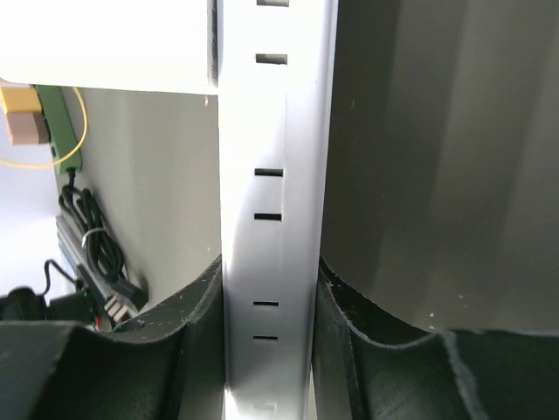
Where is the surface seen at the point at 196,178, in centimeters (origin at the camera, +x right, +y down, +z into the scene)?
(-6.2, -2.6, 25.4)

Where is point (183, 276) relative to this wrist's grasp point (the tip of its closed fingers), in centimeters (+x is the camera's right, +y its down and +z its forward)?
(-8.1, 3.6, 15.5)

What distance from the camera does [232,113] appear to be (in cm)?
9.7

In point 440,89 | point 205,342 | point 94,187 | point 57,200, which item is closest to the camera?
point 205,342

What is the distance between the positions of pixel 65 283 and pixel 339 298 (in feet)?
3.011

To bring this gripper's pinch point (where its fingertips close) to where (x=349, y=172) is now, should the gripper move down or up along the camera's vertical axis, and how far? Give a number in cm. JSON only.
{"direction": "up", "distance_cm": 3.8}

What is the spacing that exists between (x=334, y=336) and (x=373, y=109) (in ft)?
0.299

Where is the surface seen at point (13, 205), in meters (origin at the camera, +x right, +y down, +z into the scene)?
(-0.571, -0.016, 0.726)

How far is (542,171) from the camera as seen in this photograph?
99mm

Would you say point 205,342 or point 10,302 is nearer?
point 205,342

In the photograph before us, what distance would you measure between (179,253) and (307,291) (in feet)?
0.711

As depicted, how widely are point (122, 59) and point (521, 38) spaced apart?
4.43 inches

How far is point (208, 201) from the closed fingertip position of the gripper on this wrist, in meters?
0.112

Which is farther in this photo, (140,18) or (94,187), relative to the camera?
(94,187)

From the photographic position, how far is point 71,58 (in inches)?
3.71

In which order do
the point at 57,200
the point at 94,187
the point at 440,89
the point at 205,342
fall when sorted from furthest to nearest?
the point at 57,200 > the point at 94,187 > the point at 440,89 > the point at 205,342

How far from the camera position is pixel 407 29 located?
12.0cm

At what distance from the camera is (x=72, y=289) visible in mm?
784

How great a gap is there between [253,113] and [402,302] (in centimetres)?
9.9

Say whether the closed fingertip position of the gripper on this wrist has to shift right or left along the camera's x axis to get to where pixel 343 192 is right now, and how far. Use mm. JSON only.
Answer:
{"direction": "right", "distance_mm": 33}

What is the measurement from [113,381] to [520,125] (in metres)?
0.119

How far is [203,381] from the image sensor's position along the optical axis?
0.279 feet

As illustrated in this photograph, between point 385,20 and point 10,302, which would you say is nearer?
point 385,20

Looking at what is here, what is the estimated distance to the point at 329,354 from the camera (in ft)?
0.295

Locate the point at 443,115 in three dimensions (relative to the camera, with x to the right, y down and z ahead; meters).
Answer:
(0.056, -0.033, 0.116)

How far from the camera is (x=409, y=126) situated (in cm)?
12.6

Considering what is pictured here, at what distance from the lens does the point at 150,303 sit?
15.31 inches
